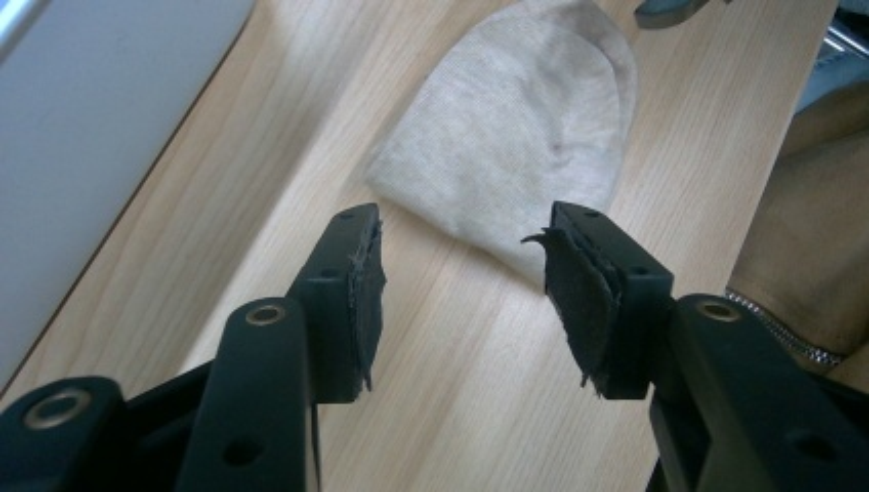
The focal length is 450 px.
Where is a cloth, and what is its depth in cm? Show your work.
Pixel: (505, 142)
Edge pixels: (438, 64), (611, 188)
Span in the image = √((611 − 438)² + (188 − 64)²) = 213 px
True span ≈ 8.4 cm
Depth = focal length × true span / span in the image = 450 × 8.4 / 213 = 17.7 cm
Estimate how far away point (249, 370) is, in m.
0.061
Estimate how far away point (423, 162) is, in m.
0.159
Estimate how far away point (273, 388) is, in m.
0.058
